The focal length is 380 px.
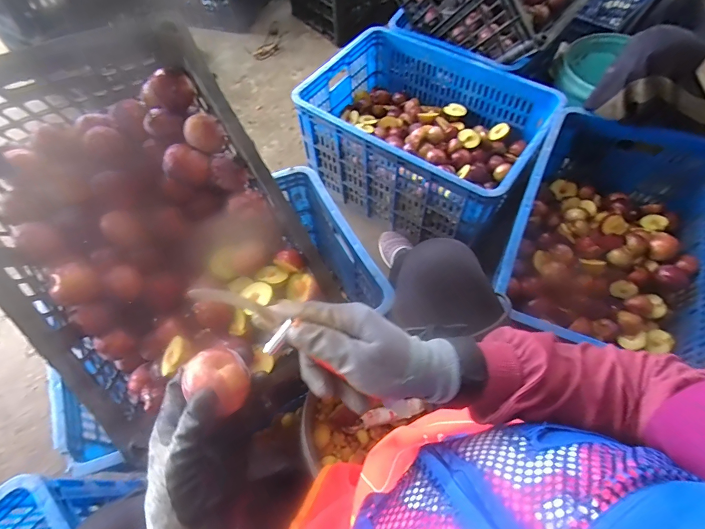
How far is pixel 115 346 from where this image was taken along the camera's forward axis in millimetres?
563

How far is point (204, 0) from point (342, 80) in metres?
0.934

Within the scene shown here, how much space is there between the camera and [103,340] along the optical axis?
1.817 ft

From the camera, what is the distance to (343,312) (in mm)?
305

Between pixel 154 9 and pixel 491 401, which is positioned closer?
pixel 491 401

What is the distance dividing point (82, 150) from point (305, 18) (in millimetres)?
1333

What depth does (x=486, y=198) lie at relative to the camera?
2.449 feet

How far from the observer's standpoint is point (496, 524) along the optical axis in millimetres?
227

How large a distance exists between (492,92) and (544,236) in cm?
39.7

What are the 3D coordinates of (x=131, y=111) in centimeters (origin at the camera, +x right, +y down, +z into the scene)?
(-32.8, -22.6, 56.7)

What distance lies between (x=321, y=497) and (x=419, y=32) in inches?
44.43

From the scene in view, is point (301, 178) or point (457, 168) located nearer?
point (301, 178)

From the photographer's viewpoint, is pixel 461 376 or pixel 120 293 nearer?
pixel 461 376

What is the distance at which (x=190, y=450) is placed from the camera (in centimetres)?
28.4

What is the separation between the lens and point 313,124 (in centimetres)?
91.8

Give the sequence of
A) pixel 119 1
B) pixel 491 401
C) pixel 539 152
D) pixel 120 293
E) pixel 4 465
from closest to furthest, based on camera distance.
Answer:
pixel 491 401
pixel 120 293
pixel 539 152
pixel 4 465
pixel 119 1

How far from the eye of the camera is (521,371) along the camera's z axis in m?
0.314

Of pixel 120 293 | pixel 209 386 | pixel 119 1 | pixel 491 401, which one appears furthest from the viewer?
pixel 119 1

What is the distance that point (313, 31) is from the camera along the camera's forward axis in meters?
1.562

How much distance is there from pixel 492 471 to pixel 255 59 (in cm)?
165.0

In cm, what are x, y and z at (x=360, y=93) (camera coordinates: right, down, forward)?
(2.5, -50.0, 111.9)

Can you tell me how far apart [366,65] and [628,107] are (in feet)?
2.137

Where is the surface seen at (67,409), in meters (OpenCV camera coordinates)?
(-0.415, 0.211, 0.557)
